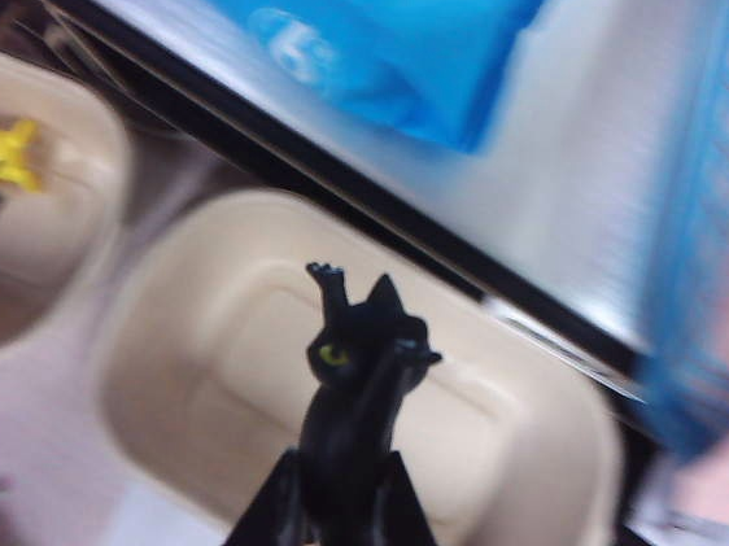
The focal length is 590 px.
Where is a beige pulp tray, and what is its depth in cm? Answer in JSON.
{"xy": [47, 241], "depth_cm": 26.4}
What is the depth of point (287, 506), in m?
0.079
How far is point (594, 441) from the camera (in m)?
0.226
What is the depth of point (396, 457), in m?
0.089
